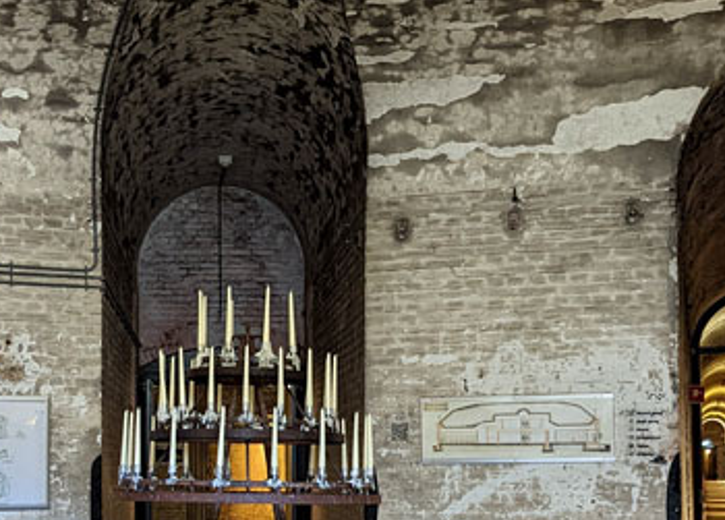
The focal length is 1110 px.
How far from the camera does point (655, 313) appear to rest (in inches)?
304

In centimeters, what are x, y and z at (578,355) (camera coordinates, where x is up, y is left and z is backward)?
(-66, -146, -769)

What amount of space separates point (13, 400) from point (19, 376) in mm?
182

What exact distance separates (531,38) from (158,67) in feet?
9.59

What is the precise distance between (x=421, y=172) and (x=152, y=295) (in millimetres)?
5290

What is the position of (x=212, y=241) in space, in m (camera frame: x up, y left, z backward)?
(0.20, 1.71, -12.54)

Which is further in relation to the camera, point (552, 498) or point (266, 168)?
point (266, 168)

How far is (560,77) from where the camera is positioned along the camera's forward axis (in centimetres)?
800

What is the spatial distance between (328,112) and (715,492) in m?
34.0

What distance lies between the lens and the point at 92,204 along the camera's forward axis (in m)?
7.78

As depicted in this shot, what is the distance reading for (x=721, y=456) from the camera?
44.7 m

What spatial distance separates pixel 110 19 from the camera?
297 inches

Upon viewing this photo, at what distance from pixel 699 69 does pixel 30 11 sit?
4.48 metres

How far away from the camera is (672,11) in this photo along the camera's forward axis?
25.7 ft

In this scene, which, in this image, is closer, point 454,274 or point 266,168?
point 454,274

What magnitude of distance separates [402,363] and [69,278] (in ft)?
7.93

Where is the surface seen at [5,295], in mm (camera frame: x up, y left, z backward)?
(-235, 2450, -7404)

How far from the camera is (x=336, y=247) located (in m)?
9.92

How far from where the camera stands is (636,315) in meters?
7.72

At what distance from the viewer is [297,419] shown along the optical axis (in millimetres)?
5476
